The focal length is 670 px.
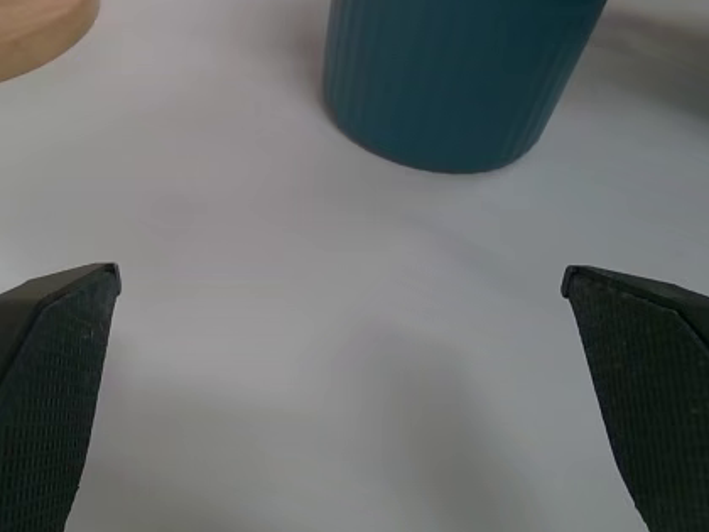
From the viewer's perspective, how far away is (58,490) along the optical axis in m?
0.07

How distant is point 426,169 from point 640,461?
0.445 feet

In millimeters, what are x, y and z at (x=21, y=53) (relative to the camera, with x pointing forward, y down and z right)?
(216, -74, -115)

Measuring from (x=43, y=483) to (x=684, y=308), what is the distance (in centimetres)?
7.5

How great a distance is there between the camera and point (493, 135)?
0.657 ft

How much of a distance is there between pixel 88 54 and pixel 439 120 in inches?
5.19

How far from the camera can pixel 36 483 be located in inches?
2.69

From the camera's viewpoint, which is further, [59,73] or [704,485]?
[59,73]

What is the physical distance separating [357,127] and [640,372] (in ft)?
0.46

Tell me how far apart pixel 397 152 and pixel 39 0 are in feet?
0.49

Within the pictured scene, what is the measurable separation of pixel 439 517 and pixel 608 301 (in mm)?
56

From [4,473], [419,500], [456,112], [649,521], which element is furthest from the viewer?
[456,112]

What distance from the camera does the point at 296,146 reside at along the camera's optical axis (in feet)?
0.69

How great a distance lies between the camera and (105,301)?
9.6 cm

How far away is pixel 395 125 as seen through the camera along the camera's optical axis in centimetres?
20.0

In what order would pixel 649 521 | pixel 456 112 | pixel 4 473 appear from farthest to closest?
pixel 456 112, pixel 649 521, pixel 4 473

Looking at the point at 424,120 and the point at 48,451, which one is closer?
the point at 48,451

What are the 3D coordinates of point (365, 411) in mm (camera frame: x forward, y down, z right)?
(141, 30, 2)

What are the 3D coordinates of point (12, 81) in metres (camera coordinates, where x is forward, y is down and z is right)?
(0.215, -0.063, -0.117)

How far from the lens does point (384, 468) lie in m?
0.13

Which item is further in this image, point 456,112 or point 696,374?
point 456,112

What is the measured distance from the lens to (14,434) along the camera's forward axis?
6.4 cm

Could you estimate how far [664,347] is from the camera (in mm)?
82
